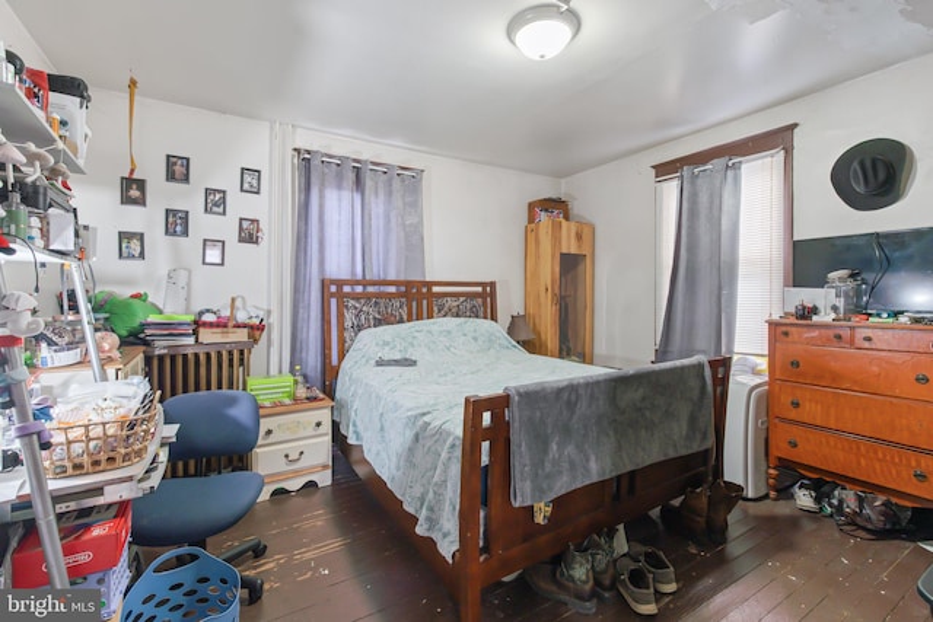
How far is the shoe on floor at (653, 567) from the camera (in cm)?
170.1
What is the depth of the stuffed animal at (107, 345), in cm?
188.2
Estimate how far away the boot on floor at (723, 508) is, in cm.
198.1
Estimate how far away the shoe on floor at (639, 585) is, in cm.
160.6
